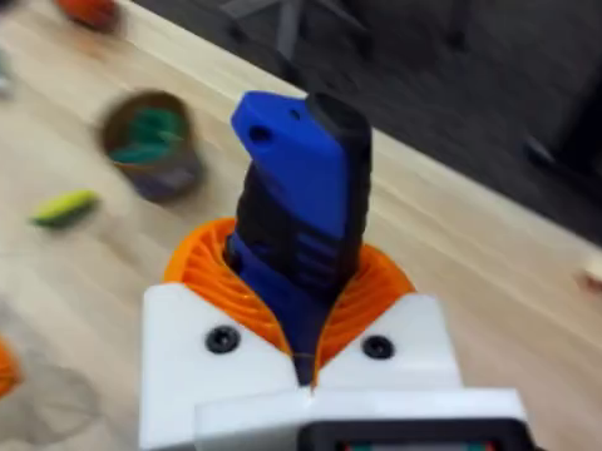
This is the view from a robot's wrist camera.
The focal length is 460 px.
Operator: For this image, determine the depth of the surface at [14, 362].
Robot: 41.2 cm
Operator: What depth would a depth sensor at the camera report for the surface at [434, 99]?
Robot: 190.0 cm
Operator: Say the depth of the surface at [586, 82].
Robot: 192.1 cm
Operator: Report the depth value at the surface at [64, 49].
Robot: 85.5 cm
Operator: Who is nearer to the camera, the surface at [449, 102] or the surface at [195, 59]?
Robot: the surface at [195, 59]
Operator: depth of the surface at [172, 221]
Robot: 67.1 cm
